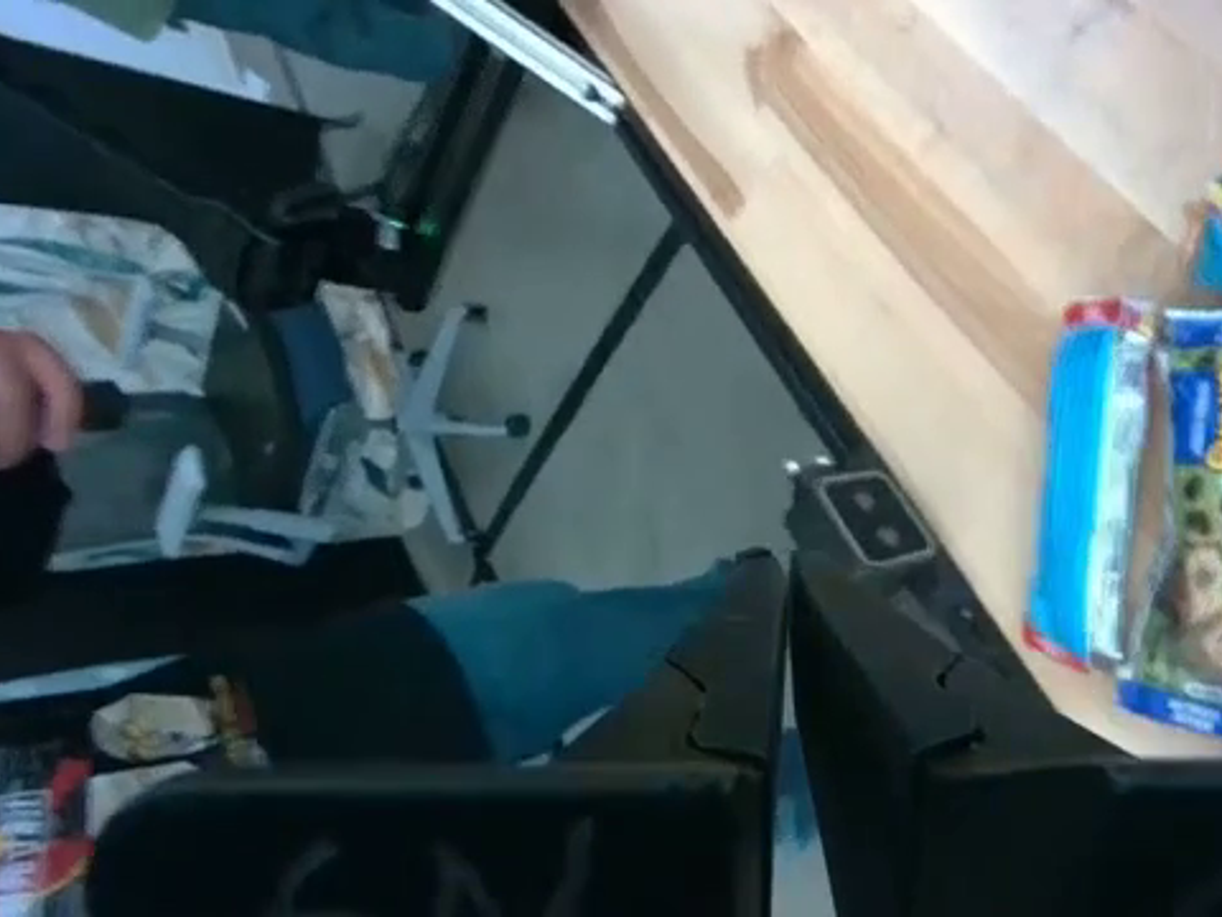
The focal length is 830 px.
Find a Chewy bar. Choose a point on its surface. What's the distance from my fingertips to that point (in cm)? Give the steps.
Where the fingertips would meet: pixel (800, 595), depth: about 10.9 cm
Chewy bar: pixel (1101, 357), depth: about 27.7 cm
Ahead = object depth - fingertip depth = 27.7 - 10.9 = 16.8 cm
Right of the fingertips: about 11.7 cm
Down from the fingertips: about -5.0 cm
Total distance = sqrt(ahead^2 + right^2 + down^2) = sqrt(16.8^2 + 11.7^2 + (-5.0)^2) = 21.1 cm
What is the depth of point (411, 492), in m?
2.585
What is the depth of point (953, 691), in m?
0.069
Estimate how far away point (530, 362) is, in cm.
213.8
